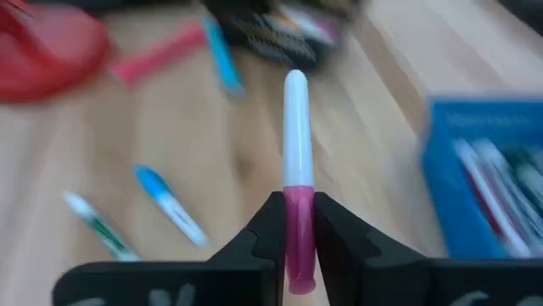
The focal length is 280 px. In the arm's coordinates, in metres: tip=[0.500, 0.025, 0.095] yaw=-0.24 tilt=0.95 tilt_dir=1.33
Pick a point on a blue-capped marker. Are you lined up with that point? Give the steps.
Blue-capped marker: pixel (153, 184)
Where the gripper would land if it went straight down: (299, 202)
Offset right in the picture ≈ -0.107 m
Offset up in the picture ≈ 0.060 m
Picture right, in the arm's axes = (cos(yaw), sin(yaw)) = (cos(-0.24), sin(-0.24)) = (0.971, -0.238)
Picture up, in the arm's axes = (-sin(yaw), cos(yaw)) = (0.238, 0.971)
Move = offset right × picture right + offset up × picture up = -0.107 × (0.971, -0.238) + 0.060 × (0.238, 0.971) = (-0.090, 0.084) m
Target = tip + move = (0.500, 0.025) + (-0.090, 0.084) = (0.410, 0.109) m
Distance to move = √((-0.090)² + 0.084²) = 0.123 m
Lined up (within 0.02 m)? 0.123 ≥ 0.02, so no
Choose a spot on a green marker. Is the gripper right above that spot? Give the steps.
Green marker: pixel (121, 252)
Where the gripper would land if it went straight down: (299, 202)
Offset right in the picture ≈ -0.119 m
Offset up in the picture ≈ 0.006 m (measured in the arm's xy plane; from this camera angle, the point appears below the landing spot)
Picture right, in the arm's axes = (cos(yaw), sin(yaw)) = (cos(-0.24), sin(-0.24)) = (0.971, -0.238)
Picture up, in the arm's axes = (-sin(yaw), cos(yaw)) = (0.238, 0.971)
Move = offset right × picture right + offset up × picture up = -0.119 × (0.971, -0.238) + 0.006 × (0.238, 0.971) = (-0.114, 0.034) m
Target = tip + move = (0.500, 0.025) + (-0.114, 0.034) = (0.386, 0.059) m
Distance to move = √((-0.114)² + 0.034²) = 0.119 m
Lined up (within 0.02 m)? 0.119 ≥ 0.02, so no
